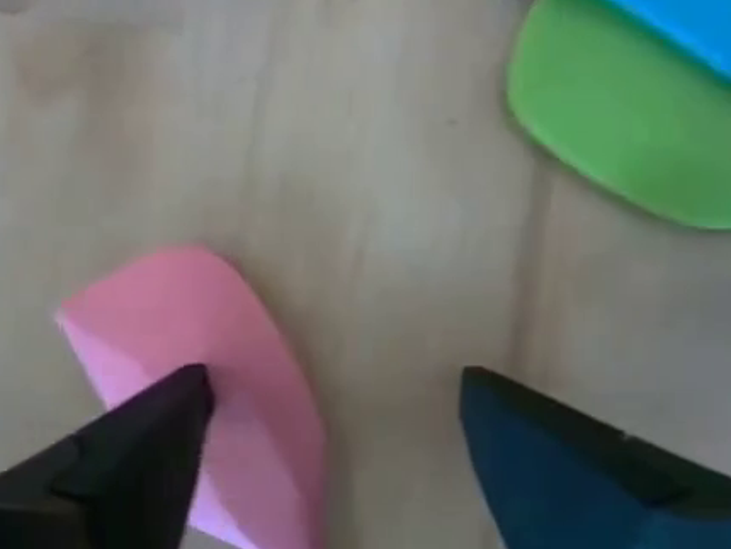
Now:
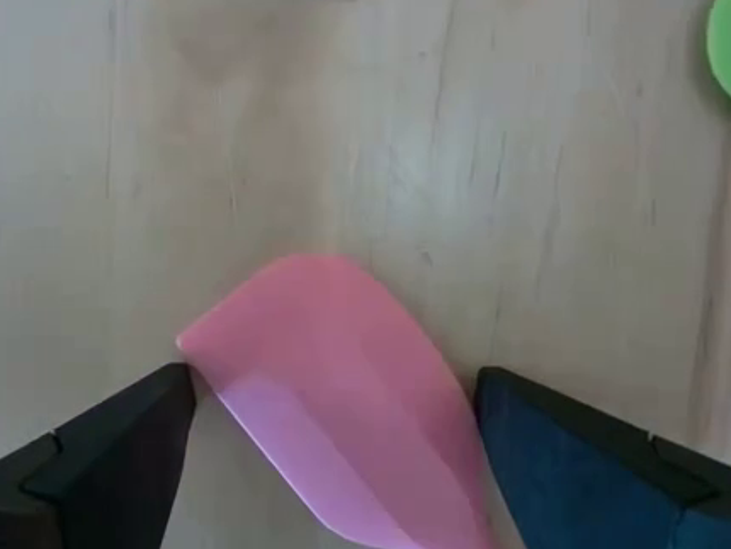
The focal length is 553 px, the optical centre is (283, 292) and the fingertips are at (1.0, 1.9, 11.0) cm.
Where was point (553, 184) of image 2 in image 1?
[367, 192]
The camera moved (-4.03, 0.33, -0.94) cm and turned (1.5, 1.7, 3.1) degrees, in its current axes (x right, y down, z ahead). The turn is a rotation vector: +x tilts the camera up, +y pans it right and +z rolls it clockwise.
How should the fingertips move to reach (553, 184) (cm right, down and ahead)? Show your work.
Same point in image 1: (367, 192)
Lens distortion: small
With the camera's turn undone = (367, 192) rotated by (-1.5, -1.7, -3.1) degrees = (345, 203)
Shift in x = 345 − 553 = -208 px
Pixels from centre = 345 − 283 = 62 px
Depth = (focal length × move right − pixels from centre × move ahead) / shift = (553 × (-4.03) − 62 × (-0.94)) / (-208) = (-2228.59 − (-58.28)) / (-208) = -2170.31 / (-208) = 10.4 cm
Right of the camera = (x − centre x) × depth / focal length = (553 − 283) × 10.4 / 553 = 5.1 cm
Down from the camera = (y − centre y) × depth / focal length = (184 − 292) × 10.4 / 553 = -2.0 cm
From the fingertips = (right, down, depth) − fingertips = (5.1, -2.0, 10.4) − (1.0, 1.9, 11.0) = (4.1, -3.9, -0.6) cm
Between the fingers? no
